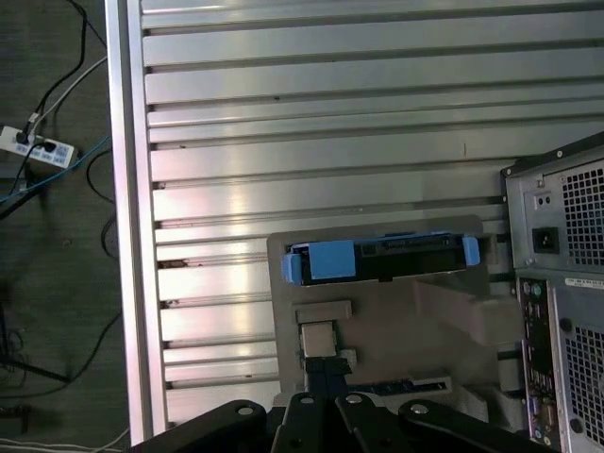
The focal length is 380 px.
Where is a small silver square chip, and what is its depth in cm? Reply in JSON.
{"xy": [317, 338], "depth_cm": 35.7}
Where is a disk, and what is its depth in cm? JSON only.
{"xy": [331, 260], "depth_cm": 21.7}
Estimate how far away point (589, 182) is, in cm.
29.4
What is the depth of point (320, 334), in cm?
35.8
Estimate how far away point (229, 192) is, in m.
0.38
